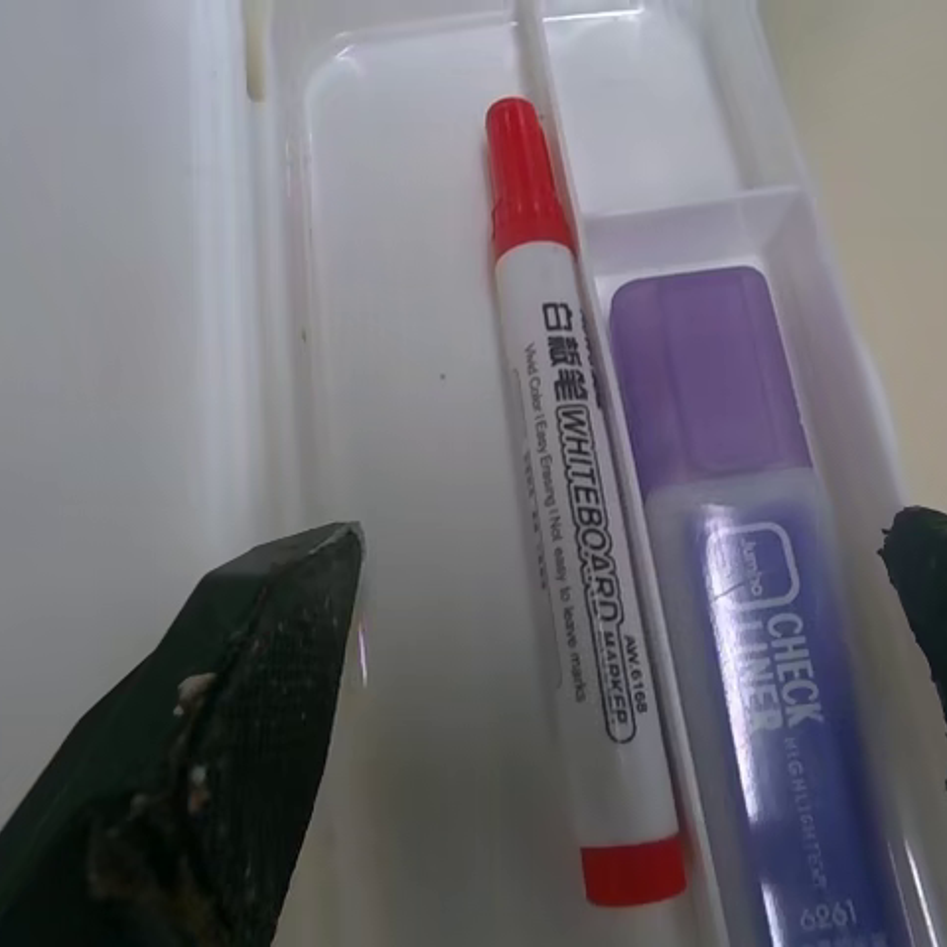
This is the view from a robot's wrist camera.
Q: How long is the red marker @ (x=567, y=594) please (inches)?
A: 4.8 in
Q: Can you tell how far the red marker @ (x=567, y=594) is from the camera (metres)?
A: 0.106 m
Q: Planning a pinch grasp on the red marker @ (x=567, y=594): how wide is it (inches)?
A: 0.5 in
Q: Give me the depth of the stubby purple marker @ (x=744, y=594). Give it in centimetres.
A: 10.4 cm
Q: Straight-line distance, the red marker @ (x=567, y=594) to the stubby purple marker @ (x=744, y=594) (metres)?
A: 0.024 m
